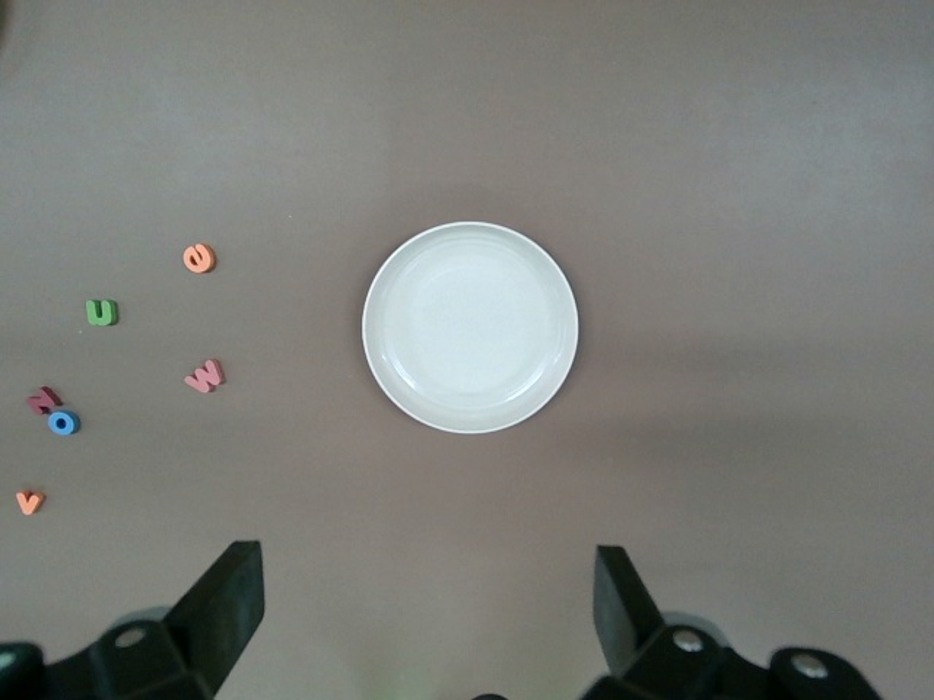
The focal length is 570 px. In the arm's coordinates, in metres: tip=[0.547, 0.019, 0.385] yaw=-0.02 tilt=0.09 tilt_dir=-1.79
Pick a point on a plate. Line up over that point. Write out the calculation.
Plate: at (469, 309)
Going straight down, the gripper lands at: (462, 333)
Gap right in the picture ≈ 0.008 m
Gap up in the picture ≈ 0.023 m
Picture right, in the arm's axes = (cos(yaw), sin(yaw)) = (cos(-0.02), sin(-0.02)) = (1.000, -0.020)
Picture up, in the arm's axes = (-sin(yaw), cos(yaw)) = (0.020, 1.000)
Move = gap right · picture right + gap up · picture up = 0.008 · (1.000, -0.020) + 0.023 · (0.020, 1.000) = (0.008, 0.023) m
Goal = tip + move = (0.547, 0.019) + (0.008, 0.023) = (0.555, 0.042) m
Length of the move = √(0.008² + 0.023²) = 0.024 m
Lined up before moving (within 0.02 m)? 0.024 ≥ 0.02, so no
